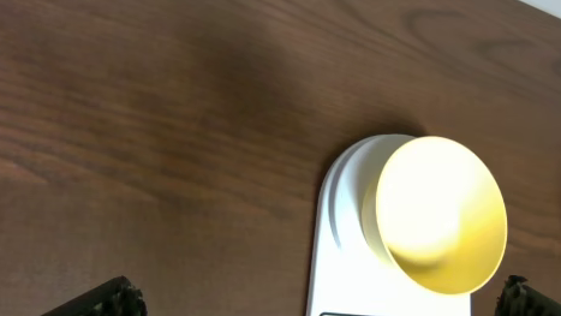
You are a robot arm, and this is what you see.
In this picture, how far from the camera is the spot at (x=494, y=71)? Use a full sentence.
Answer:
The camera is separated from the spot at (x=494, y=71) by 18.0in.
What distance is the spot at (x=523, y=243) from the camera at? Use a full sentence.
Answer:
The spot at (x=523, y=243) has a depth from the camera of 15.5in.
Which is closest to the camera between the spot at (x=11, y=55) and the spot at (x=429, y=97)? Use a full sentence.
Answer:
Out of the spot at (x=11, y=55) and the spot at (x=429, y=97), closest to the camera is the spot at (x=11, y=55).
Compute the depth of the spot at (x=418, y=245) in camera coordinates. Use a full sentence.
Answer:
The spot at (x=418, y=245) appears at a camera distance of 12.4in.
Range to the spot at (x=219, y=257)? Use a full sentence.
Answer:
The range from the camera to the spot at (x=219, y=257) is 11.9in.
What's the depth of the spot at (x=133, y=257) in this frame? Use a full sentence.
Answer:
The distance from the camera to the spot at (x=133, y=257) is 11.3in.
